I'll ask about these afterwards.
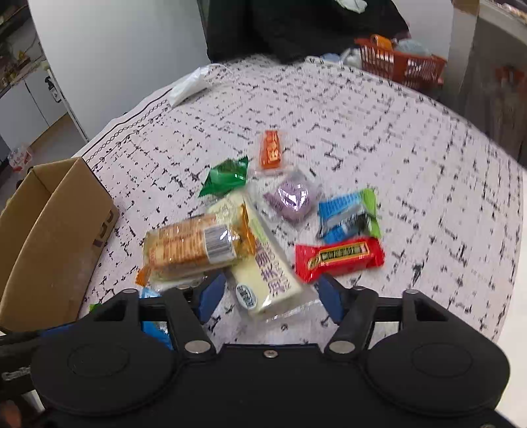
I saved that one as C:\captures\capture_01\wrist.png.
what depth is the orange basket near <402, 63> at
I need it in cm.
32.4
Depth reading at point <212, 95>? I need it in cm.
39.8
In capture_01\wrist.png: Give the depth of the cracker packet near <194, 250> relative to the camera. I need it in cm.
16.7
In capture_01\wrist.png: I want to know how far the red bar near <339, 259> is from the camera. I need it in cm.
17.8
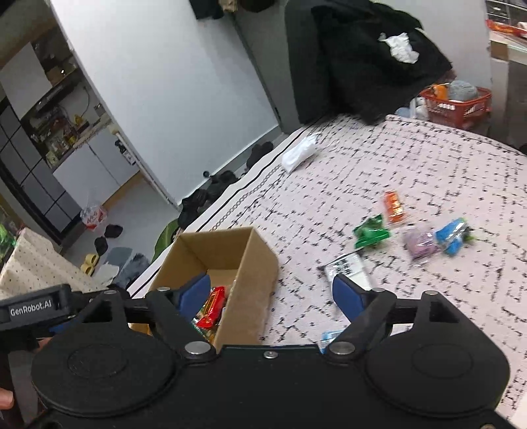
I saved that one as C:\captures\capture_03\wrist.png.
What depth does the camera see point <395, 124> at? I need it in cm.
48.7
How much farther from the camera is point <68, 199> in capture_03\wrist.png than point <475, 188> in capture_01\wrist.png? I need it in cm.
201.0
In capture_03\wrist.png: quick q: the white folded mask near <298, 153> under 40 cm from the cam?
nope
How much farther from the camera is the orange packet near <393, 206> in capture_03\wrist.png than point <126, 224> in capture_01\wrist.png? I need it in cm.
8.3
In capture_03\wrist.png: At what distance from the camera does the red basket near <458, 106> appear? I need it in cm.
36.9
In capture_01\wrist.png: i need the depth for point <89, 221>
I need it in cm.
21.4
